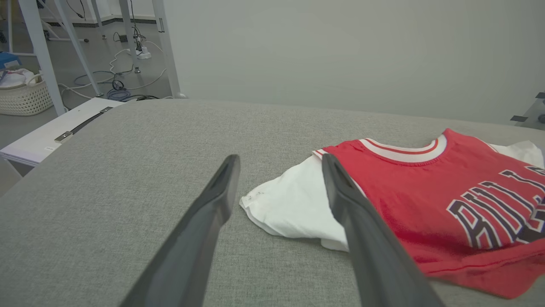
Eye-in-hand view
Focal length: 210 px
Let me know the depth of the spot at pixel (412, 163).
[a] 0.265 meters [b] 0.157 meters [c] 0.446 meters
a

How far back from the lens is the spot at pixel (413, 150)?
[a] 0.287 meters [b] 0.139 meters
a

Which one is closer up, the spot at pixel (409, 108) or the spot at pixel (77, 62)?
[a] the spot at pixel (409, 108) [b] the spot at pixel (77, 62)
a

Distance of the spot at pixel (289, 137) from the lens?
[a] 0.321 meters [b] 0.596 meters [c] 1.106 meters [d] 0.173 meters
a

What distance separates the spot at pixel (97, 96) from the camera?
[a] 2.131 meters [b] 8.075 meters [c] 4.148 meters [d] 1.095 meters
d

